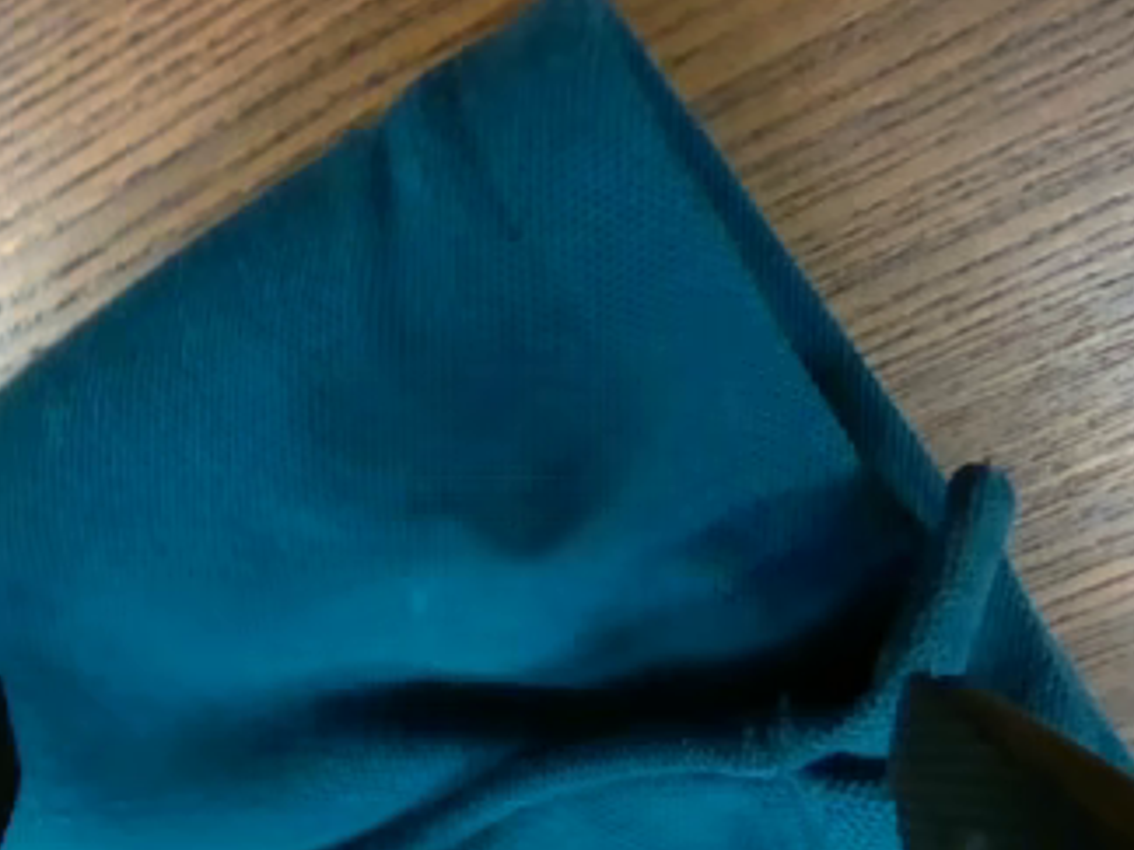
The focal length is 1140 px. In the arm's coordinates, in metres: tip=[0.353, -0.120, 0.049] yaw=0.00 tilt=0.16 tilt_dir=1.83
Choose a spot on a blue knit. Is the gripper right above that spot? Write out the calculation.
Blue knit: at (449, 550)
Spot straight below the gripper: (469, 477)
Gap right in the image ≈ -0.003 m
Gap up in the image ≈ -0.010 m
Image right, in the arm's axes = (cos(yaw), sin(yaw)) = (cos(0.00), sin(0.00)) = (1.000, 0.000)
Image up, in the arm's axes = (-sin(yaw), cos(yaw)) = (0.000, 1.000)
Move = gap right * image right + gap up * image up = -0.003 * (1.000, 0.000) + (-0.010) * (0.000, 1.000) = (-0.003, -0.010) m
New position = tip + move = (0.353, -0.120) + (-0.003, -0.010) = (0.350, -0.130) m
Distance to move = sqrt((-0.003)^2 + (-0.010)^2) = 0.010 m
Lined up (within 0.02 m)? 0.010 < 0.02, so yes
